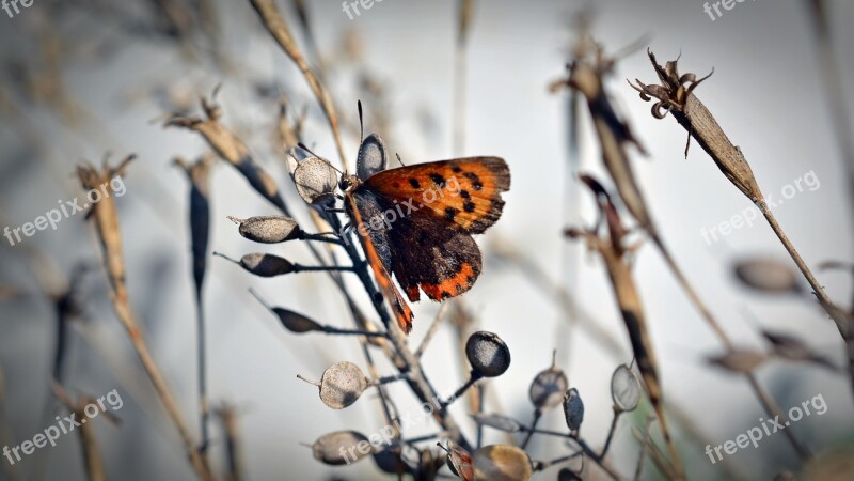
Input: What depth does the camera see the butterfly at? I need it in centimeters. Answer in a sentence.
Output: The butterfly has a depth from the camera of 8.0 centimetres.
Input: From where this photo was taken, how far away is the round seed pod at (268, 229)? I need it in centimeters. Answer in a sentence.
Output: As far as I can tell, the round seed pod at (268, 229) is 7.2 centimetres from the camera.
